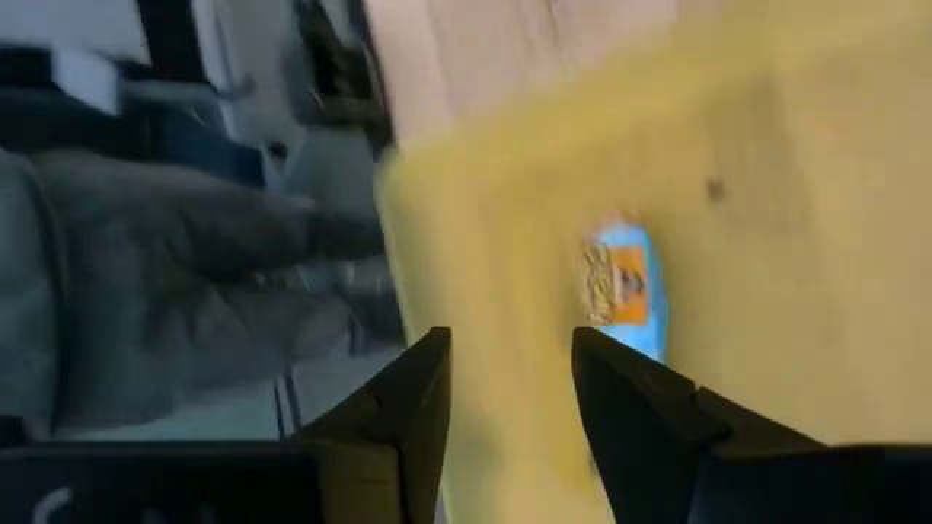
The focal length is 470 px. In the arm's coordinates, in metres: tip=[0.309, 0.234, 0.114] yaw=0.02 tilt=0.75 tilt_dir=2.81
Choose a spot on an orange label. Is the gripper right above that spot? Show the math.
Orange label: at (626, 255)
Spot straight below the gripper: (660, 289)
Offset right in the picture ~ -0.012 m
Offset up in the picture ~ 0.013 m
Picture right, in the arm's axes = (cos(yaw), sin(yaw)) = (cos(0.02), sin(0.02)) = (1.000, 0.020)
Picture up, in the arm's axes = (-sin(yaw), cos(yaw)) = (-0.020, 1.000)
Move = offset right * picture right + offset up * picture up = -0.012 * (1.000, 0.020) + 0.013 * (-0.020, 1.000) = (-0.012, 0.013) m
Target = tip + move = (0.309, 0.234) + (-0.012, 0.013) = (0.297, 0.247) m
Length of the move = sqrt((-0.012)**2 + 0.013**2) = 0.018 m
Lined up (within 0.02 m)? 0.018 < 0.02, so yes
